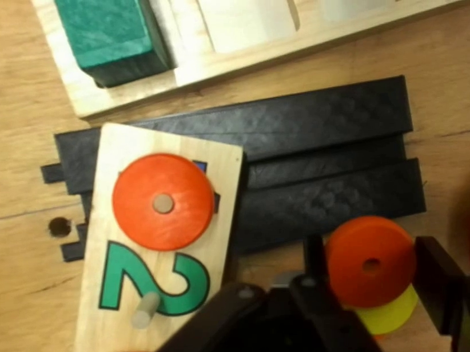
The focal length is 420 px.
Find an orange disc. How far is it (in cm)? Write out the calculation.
Position in the image: (370, 243)
Endpoints: (365, 217), (377, 306)
Size in pixels = √((377 - 365)² + (306 - 217)²) = 90 px
Real size ≈ 3.5 cm
Depth = focal length × real size / size in pixels = 420 × 3.5 / 90 = 16.3 cm
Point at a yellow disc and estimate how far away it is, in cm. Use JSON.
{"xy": [388, 318], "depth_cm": 17.7}
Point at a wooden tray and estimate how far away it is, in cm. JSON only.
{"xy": [254, 54], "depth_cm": 18.2}
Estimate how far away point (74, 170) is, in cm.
17.1
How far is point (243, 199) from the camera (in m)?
0.182
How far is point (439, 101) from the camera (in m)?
0.207
